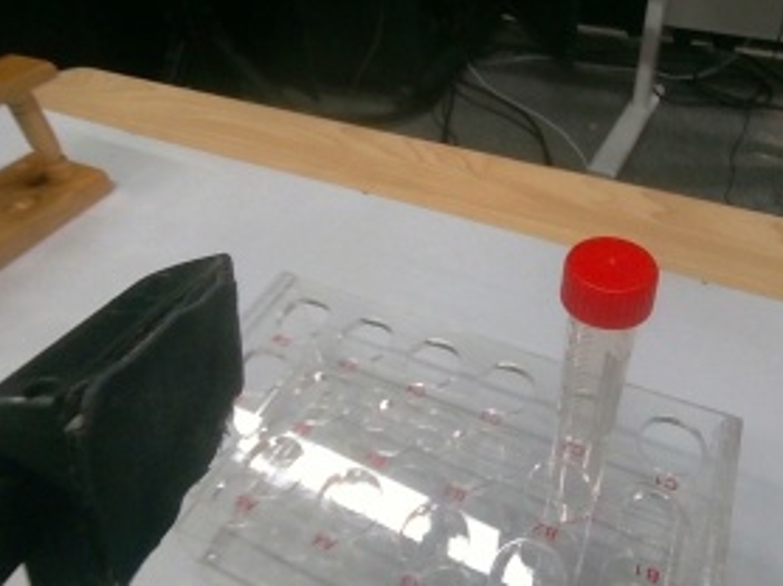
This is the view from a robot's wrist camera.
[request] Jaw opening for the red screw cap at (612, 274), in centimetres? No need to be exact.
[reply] ~2 centimetres
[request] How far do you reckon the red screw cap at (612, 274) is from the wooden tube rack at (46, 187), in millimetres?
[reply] ~371 millimetres
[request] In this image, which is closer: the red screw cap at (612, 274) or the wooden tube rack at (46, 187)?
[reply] The red screw cap
